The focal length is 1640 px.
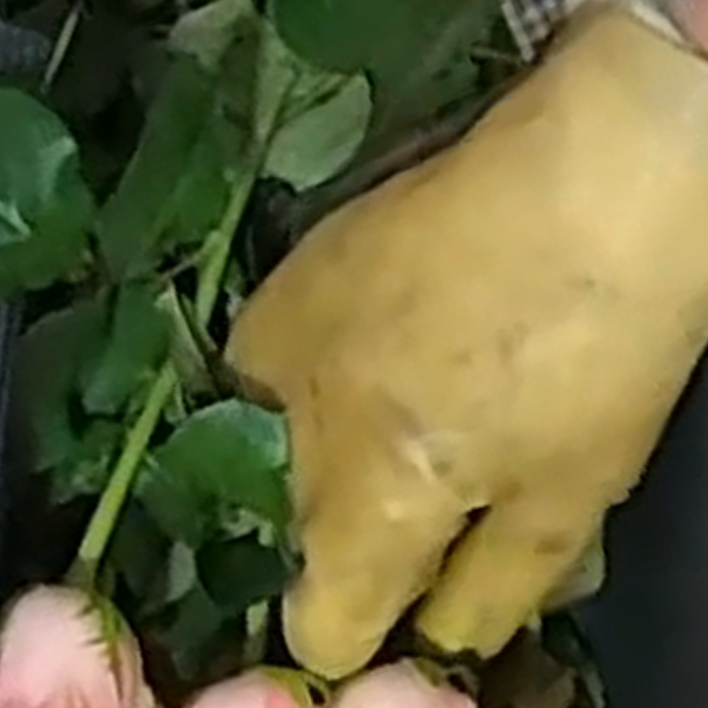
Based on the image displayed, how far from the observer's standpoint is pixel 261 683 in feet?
1.18

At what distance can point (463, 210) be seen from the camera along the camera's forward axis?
0.34 metres

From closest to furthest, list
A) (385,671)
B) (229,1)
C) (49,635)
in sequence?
1. (49,635)
2. (385,671)
3. (229,1)

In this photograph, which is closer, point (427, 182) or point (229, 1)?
point (427, 182)

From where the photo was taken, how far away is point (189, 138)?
371 millimetres

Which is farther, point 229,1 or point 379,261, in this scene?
point 229,1

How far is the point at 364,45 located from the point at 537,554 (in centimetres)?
14.5

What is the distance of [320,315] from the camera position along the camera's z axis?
1.151ft

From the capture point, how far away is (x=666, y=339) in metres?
0.34

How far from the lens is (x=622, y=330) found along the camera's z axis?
33.2 centimetres

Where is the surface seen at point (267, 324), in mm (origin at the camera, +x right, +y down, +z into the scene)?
(-20, -7, 373)

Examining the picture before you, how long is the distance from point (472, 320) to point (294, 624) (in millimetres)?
77

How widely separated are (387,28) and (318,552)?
151 mm

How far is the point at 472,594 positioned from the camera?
37.0cm

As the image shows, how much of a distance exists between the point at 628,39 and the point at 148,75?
0.20 metres

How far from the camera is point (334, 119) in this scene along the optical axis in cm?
44.2

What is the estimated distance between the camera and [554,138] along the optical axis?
335 millimetres

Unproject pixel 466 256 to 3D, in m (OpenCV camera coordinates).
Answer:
(0.022, -0.019, 0.334)

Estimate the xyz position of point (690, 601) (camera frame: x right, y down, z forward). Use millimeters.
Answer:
(76, 56, 374)

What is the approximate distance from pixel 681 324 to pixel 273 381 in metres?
0.09

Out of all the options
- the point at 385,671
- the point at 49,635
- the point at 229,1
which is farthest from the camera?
the point at 229,1

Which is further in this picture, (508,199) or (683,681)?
(683,681)
